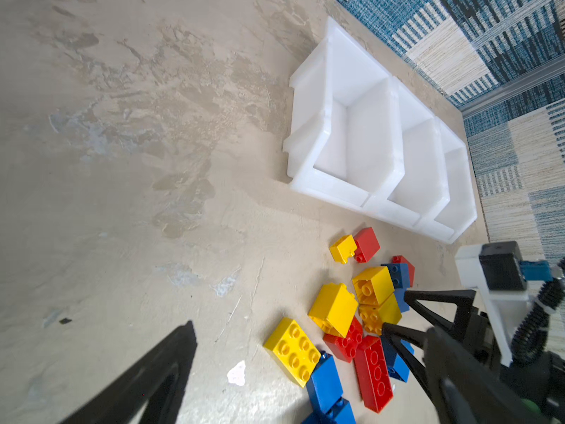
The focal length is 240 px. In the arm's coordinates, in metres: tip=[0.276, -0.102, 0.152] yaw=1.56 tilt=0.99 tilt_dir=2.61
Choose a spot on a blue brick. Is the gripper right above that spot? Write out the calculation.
Blue brick: pixel (325, 390)
Going straight down, the gripper lands at: (205, 318)
Error right in the image ≈ 0.121 m
Error up in the image ≈ -0.068 m
Image right, in the arm's axes = (cos(yaw), sin(yaw)) = (cos(1.56), sin(1.56)) = (0.011, 1.000)
Image up, in the arm's axes = (-sin(yaw), cos(yaw)) = (-1.000, 0.011)
Move = error right * image right + error up * image up = 0.121 * (0.011, 1.000) + (-0.068) * (-1.000, 0.011) = (0.069, 0.120) m
Target = tip + move = (0.276, -0.102) + (0.069, 0.120) = (0.345, 0.018) m
Length of the move = sqrt(0.069^2 + 0.120^2) = 0.138 m
Lined up (within 0.02 m)? 0.138 >= 0.02, so no
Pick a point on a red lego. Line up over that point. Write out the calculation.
Red lego: pixel (370, 359)
Going straight down, the gripper lands at: (205, 318)
Error right in the image ≈ 0.182 m
Error up in the image ≈ -0.050 m
Image right, in the arm's axes = (cos(yaw), sin(yaw)) = (cos(1.56), sin(1.56)) = (0.011, 1.000)
Image up, in the arm's axes = (-sin(yaw), cos(yaw)) = (-1.000, 0.011)
Move = error right * image right + error up * image up = 0.182 * (0.011, 1.000) + (-0.050) * (-1.000, 0.011) = (0.052, 0.181) m
Target = tip + move = (0.276, -0.102) + (0.052, 0.181) = (0.328, 0.079) m
Length of the move = sqrt(0.052^2 + 0.181^2) = 0.188 m
Lined up before moving (within 0.02 m)? 0.188 >= 0.02, so no
